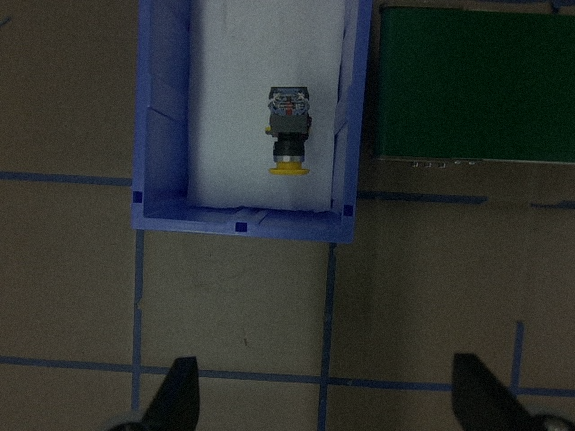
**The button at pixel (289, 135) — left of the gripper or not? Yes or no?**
Yes

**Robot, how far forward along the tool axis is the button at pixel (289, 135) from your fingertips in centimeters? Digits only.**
22.4

